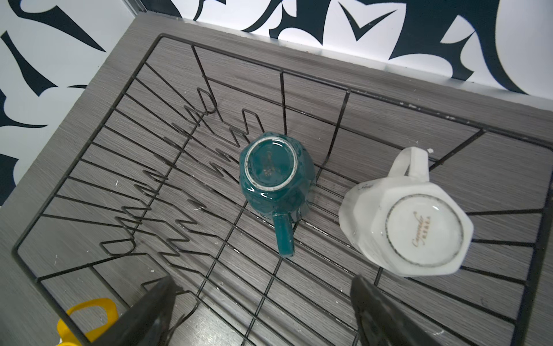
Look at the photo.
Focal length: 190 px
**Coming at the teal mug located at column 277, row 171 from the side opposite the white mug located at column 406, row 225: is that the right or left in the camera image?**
left

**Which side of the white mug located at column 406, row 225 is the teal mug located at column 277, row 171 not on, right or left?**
right

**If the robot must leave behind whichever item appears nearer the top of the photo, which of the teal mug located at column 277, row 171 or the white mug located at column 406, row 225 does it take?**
the white mug

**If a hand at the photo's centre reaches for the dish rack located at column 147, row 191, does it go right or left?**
left

